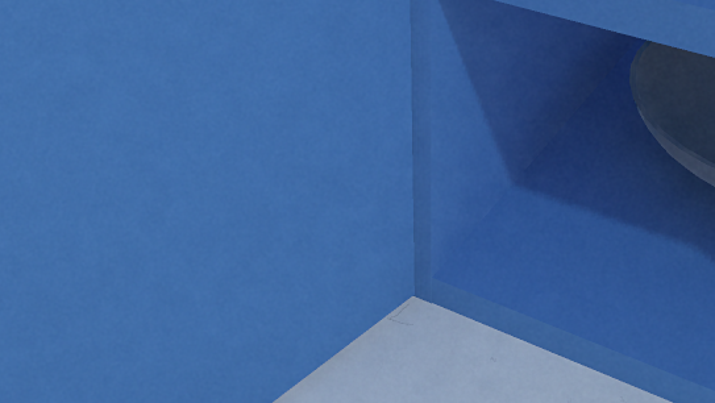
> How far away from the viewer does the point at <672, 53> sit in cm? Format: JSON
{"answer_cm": 57.6}
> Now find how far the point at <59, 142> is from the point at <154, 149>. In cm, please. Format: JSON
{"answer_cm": 3.6}
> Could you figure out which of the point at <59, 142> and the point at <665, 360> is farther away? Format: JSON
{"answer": "point at <665, 360>"}
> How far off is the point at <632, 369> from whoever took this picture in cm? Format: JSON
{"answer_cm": 44.5}
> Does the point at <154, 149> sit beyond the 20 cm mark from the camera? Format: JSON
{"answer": true}
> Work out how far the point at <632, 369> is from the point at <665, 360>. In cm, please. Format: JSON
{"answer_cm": 1.4}
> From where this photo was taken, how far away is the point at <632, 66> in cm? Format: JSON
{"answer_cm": 54.6}
